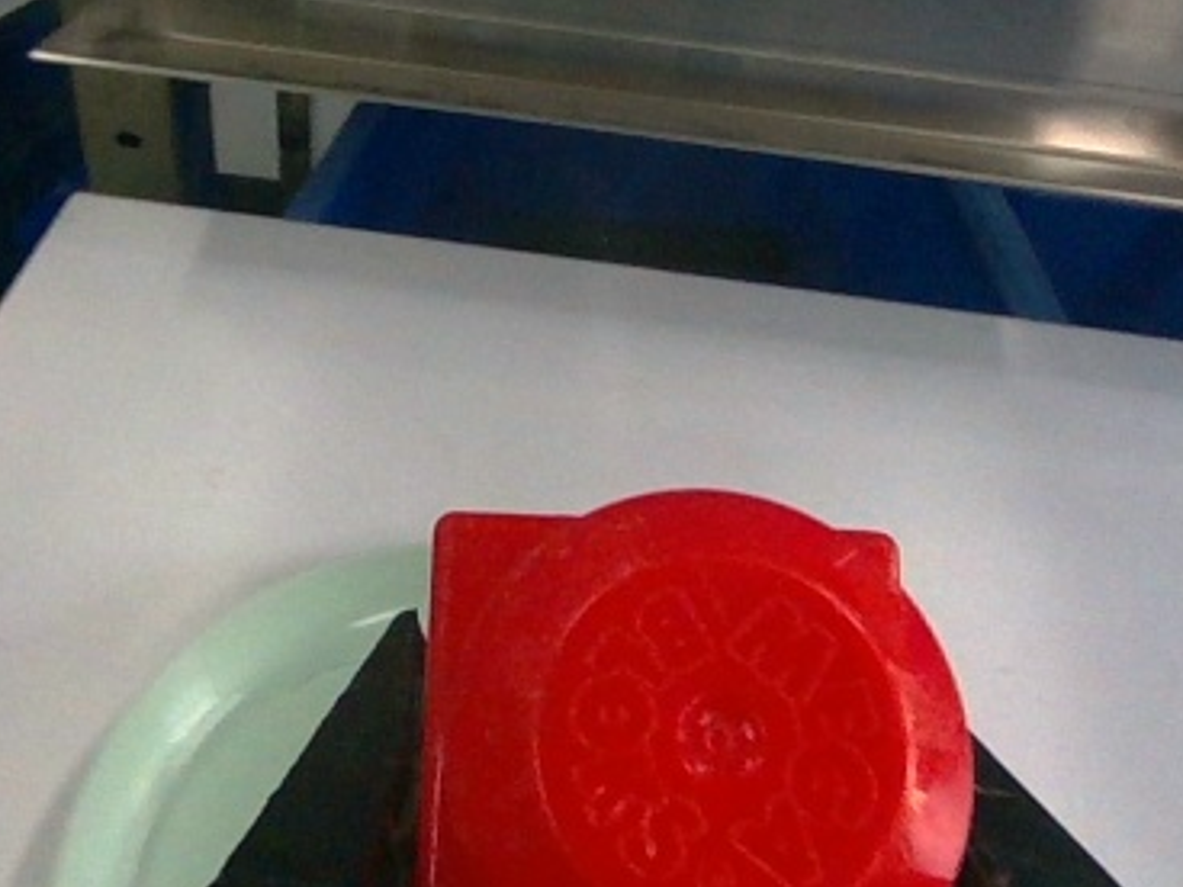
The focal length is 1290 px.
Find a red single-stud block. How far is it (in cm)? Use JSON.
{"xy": [699, 756], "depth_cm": 6.9}
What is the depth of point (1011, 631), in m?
0.377
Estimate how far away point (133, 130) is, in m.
0.611
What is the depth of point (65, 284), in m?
0.463
